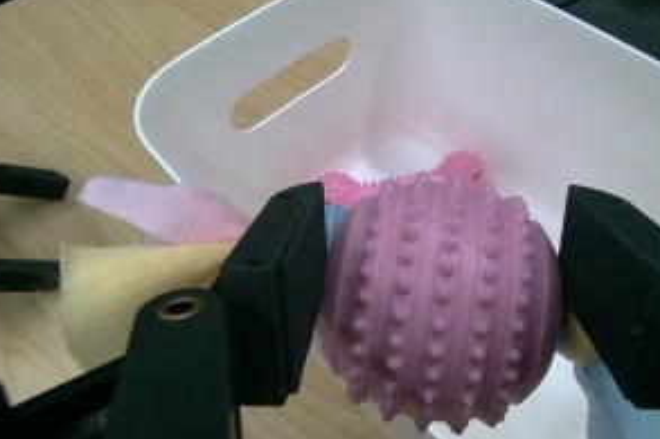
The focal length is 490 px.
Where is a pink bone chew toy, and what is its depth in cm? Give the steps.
Pixel: (435, 329)
Endpoints: (328, 286), (557, 322)
Size in pixels = √((557 - 328)² + (322 - 286)²) = 232 px
True size ≈ 4.5 cm
Depth = focal length × true size / size in pixels = 490 × 4.5 / 232 = 9.5 cm
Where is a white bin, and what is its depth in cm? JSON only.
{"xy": [480, 75], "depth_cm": 29.1}
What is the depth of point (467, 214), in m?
0.101
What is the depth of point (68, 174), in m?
0.359
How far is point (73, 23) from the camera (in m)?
0.450
